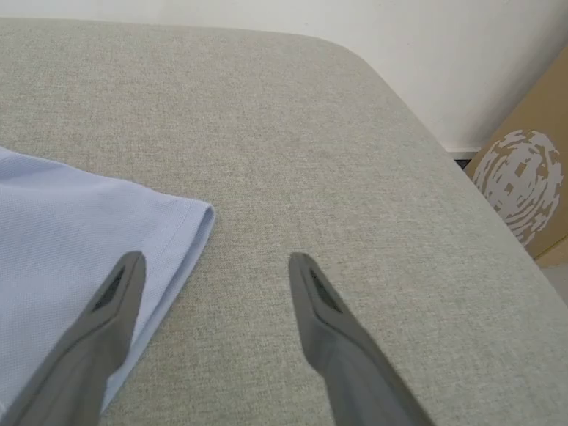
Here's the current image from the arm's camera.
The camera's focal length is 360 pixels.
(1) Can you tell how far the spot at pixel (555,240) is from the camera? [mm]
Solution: The spot at pixel (555,240) sits about 712 millimeters away.
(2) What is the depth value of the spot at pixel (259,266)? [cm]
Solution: Somewhere near 18.6 centimeters.
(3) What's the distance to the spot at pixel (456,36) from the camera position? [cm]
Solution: Approximately 65.9 centimeters.
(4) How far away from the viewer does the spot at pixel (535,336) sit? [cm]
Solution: Depth: 21.6 centimeters.
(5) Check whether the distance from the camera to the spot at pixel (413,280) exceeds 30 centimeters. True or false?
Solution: false
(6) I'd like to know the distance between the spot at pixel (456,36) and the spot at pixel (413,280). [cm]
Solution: About 58.8 centimeters, straight-line.
